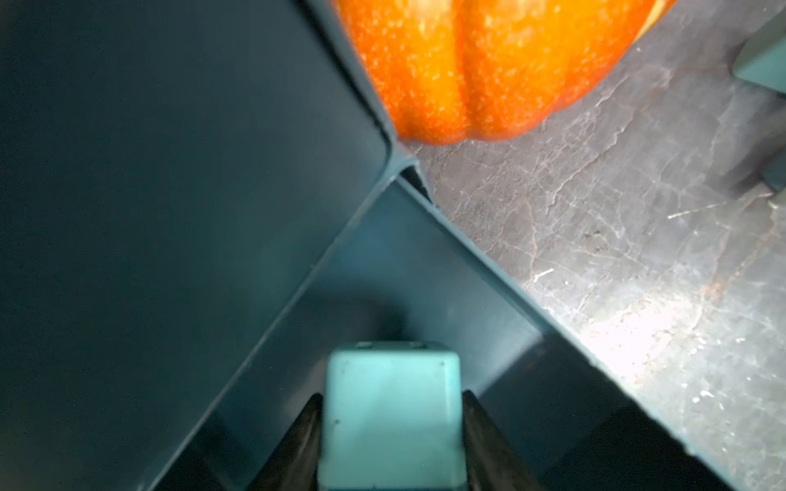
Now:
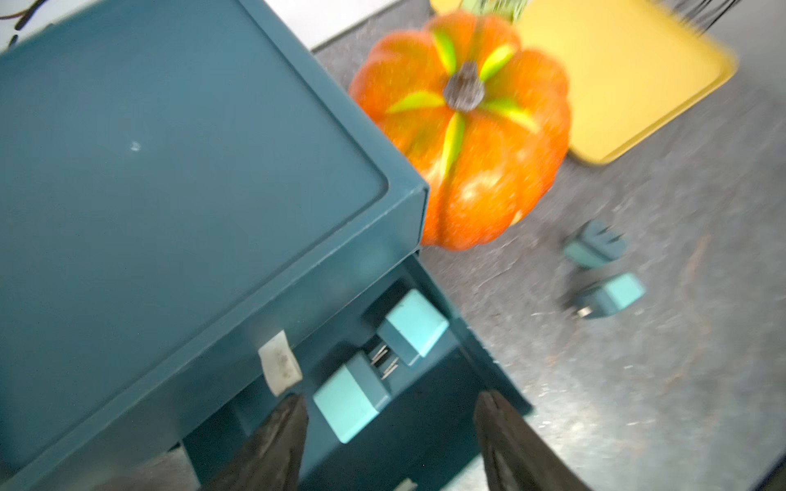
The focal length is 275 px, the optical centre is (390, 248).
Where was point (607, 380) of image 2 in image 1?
out of view
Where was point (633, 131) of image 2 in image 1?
out of view
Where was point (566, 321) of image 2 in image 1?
[746, 215]
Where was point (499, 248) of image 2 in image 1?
[591, 109]
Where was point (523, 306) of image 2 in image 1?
[649, 205]
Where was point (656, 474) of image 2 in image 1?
out of view
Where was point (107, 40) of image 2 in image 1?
out of view
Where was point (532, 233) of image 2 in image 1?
[661, 56]
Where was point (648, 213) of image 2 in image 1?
out of view
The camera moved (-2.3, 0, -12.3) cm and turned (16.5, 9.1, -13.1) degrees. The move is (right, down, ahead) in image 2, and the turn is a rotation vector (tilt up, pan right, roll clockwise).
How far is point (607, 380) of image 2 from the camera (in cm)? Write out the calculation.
Same point in image 1: out of view, so can't triangulate
Estimated depth ≈ 28.4 cm
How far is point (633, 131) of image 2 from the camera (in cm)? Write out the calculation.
Same point in image 1: out of view, so can't triangulate
Estimated depth ≈ 36.2 cm
